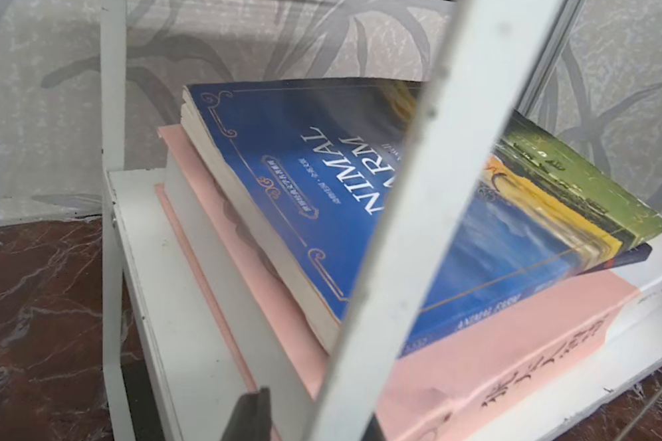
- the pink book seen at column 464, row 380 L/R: right
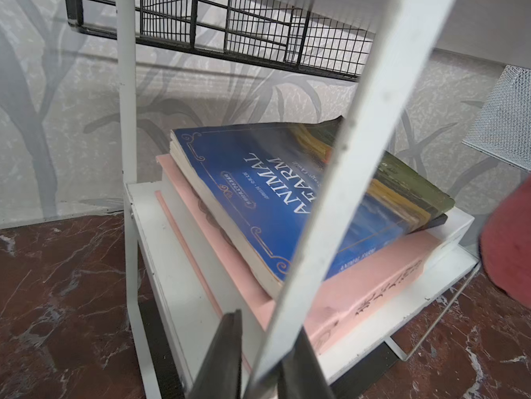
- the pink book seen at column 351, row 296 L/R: right
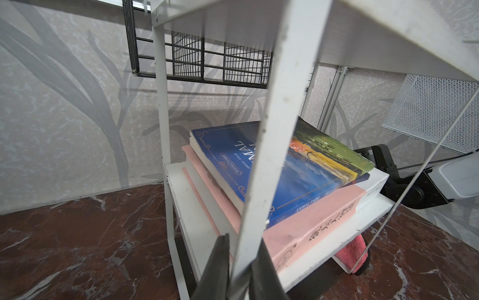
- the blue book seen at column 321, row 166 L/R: right
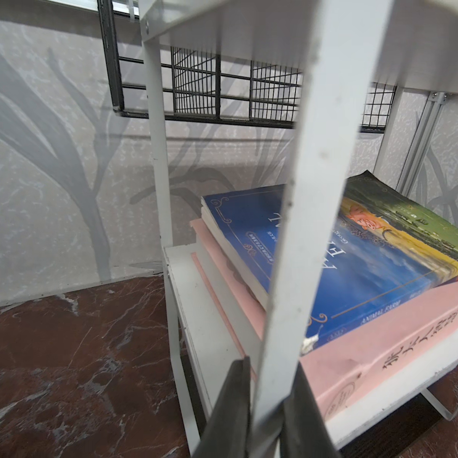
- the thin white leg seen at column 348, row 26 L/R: right
